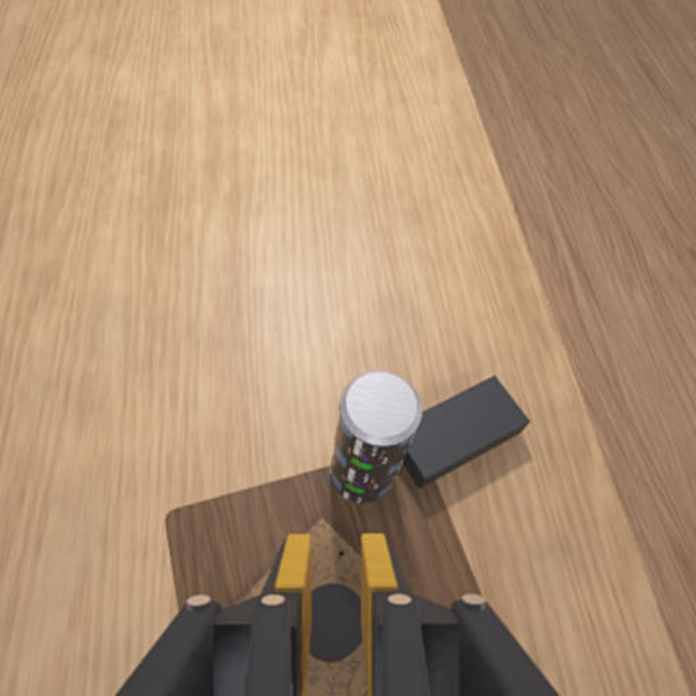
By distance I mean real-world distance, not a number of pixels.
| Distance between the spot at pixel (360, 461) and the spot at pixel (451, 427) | 12 cm |
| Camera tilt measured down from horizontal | 58 degrees |
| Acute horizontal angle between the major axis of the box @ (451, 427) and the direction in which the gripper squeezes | 29 degrees |
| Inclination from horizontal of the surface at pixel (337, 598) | 0 degrees |
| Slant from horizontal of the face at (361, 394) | 0 degrees |
